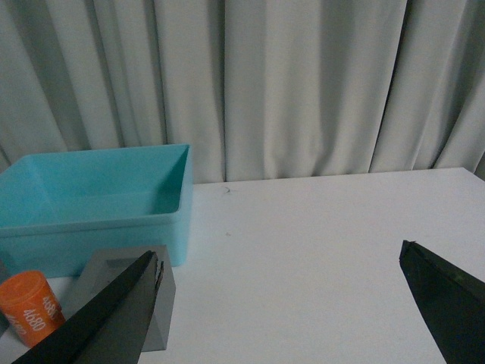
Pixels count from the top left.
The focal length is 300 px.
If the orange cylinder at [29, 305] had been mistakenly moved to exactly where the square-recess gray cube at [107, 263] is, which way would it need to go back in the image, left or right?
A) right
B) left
B
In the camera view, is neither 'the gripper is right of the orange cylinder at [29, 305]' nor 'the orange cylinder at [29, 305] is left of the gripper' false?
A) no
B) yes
B
